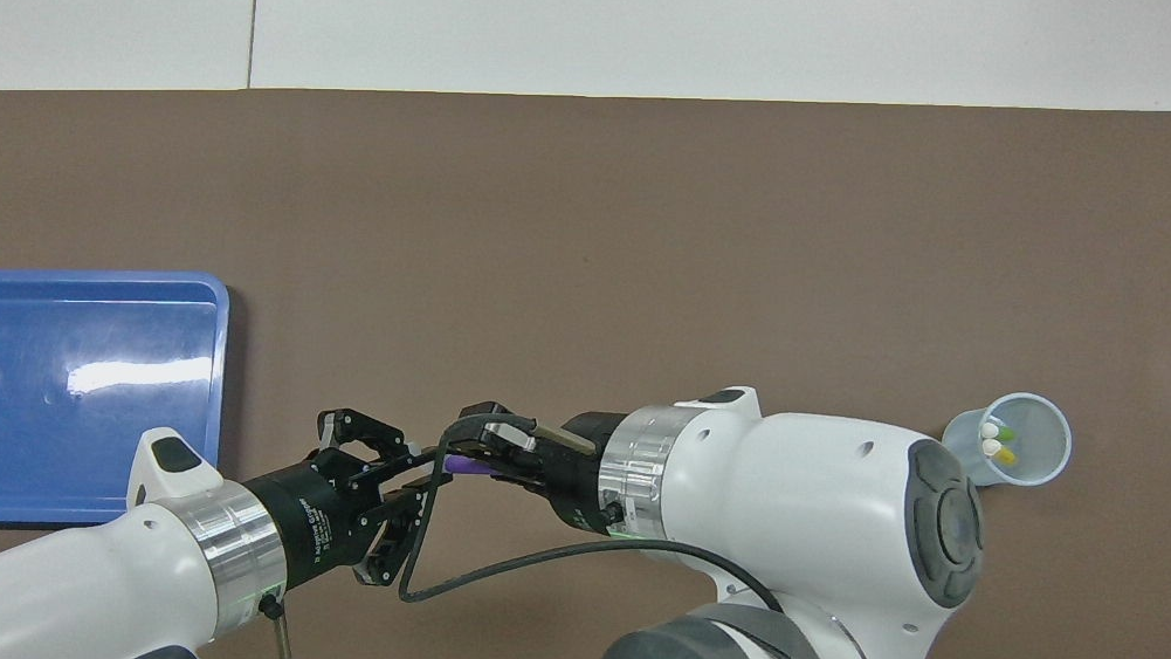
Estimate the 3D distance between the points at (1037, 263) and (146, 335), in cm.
100.2
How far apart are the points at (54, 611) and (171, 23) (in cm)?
81.6
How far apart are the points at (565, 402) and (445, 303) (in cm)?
17.5
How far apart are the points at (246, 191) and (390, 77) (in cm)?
21.1
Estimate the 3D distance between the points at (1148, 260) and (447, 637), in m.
0.888
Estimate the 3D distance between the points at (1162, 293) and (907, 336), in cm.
29.2
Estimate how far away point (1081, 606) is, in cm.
85.6
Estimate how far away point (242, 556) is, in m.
0.457
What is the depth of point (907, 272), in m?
0.905
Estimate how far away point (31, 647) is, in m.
0.369
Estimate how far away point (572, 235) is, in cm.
91.5
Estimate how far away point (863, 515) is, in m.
0.336
